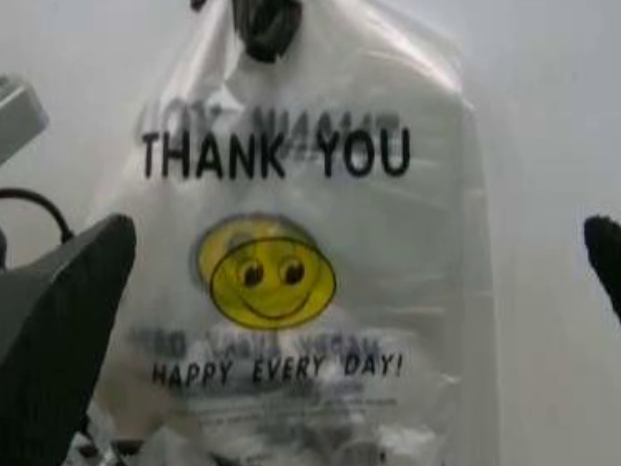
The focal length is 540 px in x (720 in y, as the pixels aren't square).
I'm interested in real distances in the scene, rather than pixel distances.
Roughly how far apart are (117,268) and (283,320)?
36.2 cm

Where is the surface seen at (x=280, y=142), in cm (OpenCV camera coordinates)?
(-2.6, -5.9, 46.7)

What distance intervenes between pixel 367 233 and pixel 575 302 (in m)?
0.17

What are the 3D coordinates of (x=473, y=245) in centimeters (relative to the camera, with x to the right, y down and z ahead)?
(12.9, 0.7, 43.3)

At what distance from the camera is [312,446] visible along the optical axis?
0.47 m

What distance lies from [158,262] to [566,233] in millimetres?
332

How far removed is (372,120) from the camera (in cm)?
43.8

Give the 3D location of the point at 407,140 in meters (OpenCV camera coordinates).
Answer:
(0.076, -0.055, 0.429)

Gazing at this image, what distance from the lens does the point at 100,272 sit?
0.10 m

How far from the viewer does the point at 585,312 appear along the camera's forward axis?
1.431 ft

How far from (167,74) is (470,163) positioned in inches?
10.38

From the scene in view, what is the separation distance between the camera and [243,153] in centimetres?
45.8

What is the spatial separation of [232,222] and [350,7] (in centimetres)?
16.6

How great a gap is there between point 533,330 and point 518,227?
0.213 feet

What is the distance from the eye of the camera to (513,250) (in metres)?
0.44

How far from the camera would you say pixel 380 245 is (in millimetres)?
451

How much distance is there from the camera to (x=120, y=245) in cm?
11.1

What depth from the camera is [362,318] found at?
18.35 inches
